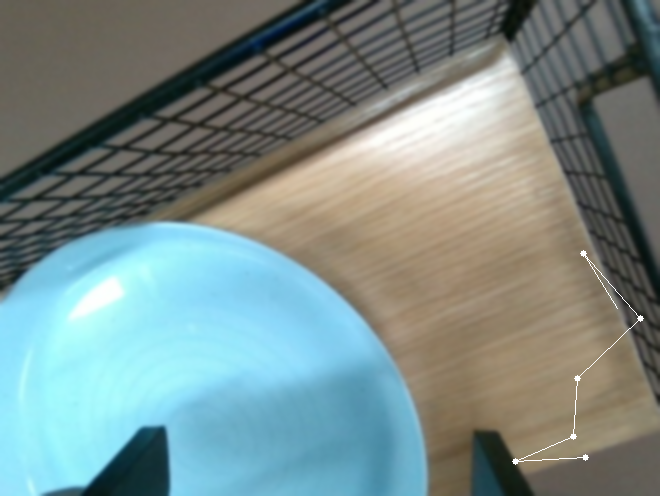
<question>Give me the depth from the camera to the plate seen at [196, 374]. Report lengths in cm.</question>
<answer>20.7 centimeters.</answer>
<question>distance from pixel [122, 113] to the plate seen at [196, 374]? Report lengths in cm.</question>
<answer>13.0 centimeters.</answer>
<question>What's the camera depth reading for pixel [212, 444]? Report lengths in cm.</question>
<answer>21.1 centimeters.</answer>
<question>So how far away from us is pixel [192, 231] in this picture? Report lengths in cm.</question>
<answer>18.8 centimeters.</answer>
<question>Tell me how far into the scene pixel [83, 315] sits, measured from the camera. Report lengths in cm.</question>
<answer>21.1 centimeters.</answer>
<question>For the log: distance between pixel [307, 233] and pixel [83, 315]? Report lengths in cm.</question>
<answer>9.6 centimeters.</answer>
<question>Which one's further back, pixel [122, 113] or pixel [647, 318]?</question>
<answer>Pixel [647, 318].</answer>
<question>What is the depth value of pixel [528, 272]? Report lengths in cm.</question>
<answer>18.2 centimeters.</answer>
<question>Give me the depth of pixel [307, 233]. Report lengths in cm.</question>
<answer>19.6 centimeters.</answer>
